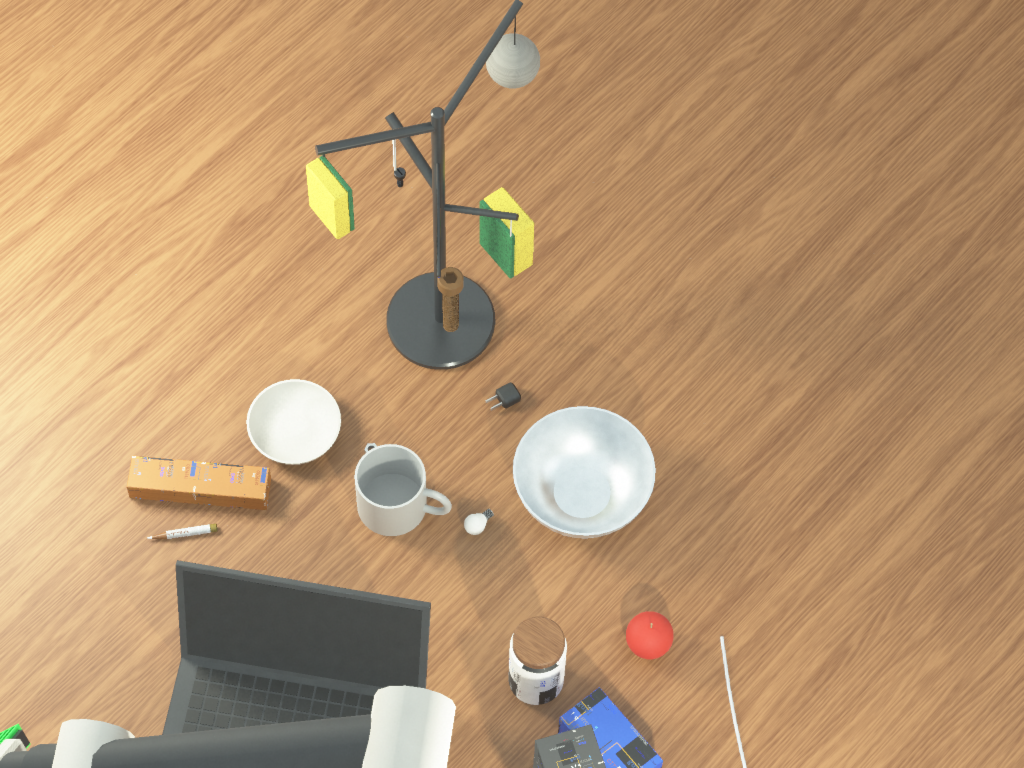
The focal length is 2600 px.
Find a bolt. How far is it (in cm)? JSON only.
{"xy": [450, 296], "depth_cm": 308.7}
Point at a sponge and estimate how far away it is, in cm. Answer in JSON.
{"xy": [330, 197], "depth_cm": 301.5}
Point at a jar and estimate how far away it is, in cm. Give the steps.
Pixel: (537, 660)
Edge pixels: (509, 661), (565, 661)
Span in pixels = 565 - 509 = 56 px
Real span: about 6.8 cm
Distance from the camera = focal length * real span / span in pixels = 2600 * 6.8 / 56 = 315.7 cm
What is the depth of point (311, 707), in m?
3.229
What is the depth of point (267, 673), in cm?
324.8
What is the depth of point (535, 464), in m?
3.373
